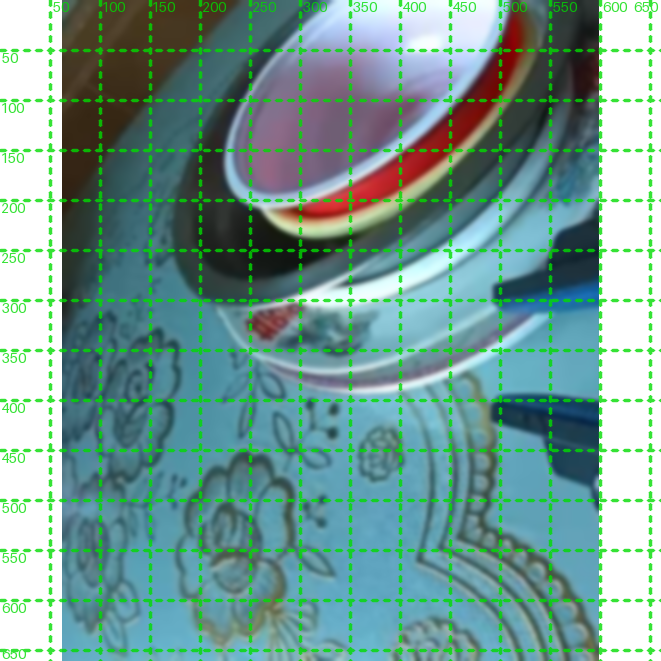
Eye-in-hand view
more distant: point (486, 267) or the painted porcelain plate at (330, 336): The painted porcelain plate at (330, 336).
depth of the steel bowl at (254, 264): 176 mm.
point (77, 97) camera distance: 1184 mm.
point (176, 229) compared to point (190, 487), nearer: Point (176, 229).
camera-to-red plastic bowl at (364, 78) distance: 201 mm.
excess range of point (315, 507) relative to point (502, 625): 67 mm.
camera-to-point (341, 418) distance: 212 mm.
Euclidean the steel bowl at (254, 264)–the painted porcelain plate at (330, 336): 36 mm.
